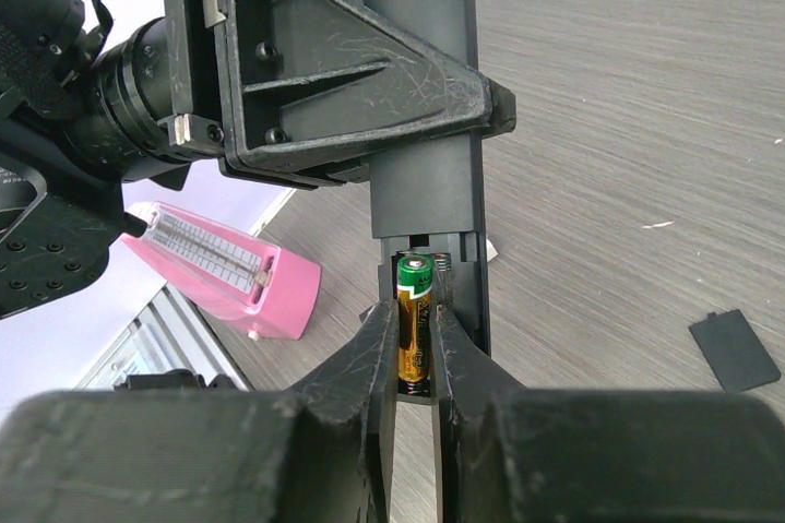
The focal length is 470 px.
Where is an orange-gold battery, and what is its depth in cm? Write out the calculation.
Location: (416, 264)
Edges: (415, 254), (415, 383)
Apparent size = 383 - 254 = 129 px
Physical size ≈ 3.9 cm
Depth = focal length * physical size / apparent size = 470 * 3.9 / 129 = 14.2 cm
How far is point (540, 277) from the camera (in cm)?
44.3
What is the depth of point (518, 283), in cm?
45.0
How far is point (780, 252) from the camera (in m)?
0.37
